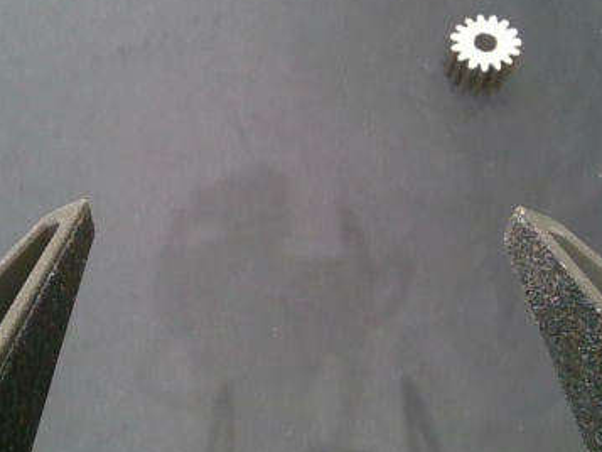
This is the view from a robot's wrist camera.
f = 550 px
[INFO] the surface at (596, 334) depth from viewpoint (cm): 9.6
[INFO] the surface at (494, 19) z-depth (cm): 36.2
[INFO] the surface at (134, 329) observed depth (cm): 32.6
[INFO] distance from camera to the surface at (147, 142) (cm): 36.8
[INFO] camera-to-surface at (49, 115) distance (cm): 37.7
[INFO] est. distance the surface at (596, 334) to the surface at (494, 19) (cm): 31.5
